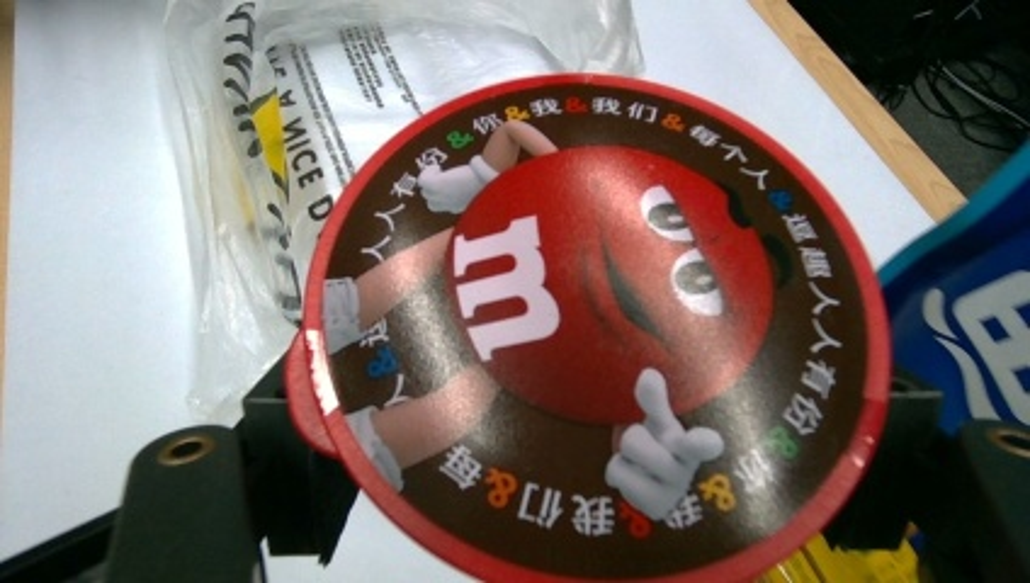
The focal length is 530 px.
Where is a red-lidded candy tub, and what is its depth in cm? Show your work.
Location: (593, 321)
Endpoints: (302, 327), (885, 327)
Size in pixels = 885 - 302 = 583 px
True size ≈ 5.8 cm
Distance from the camera = focal length × true size / size in pixels = 530 × 5.8 / 583 = 5.3 cm
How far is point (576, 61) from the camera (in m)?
0.353
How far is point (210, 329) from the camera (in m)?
0.210
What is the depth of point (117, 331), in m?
0.247
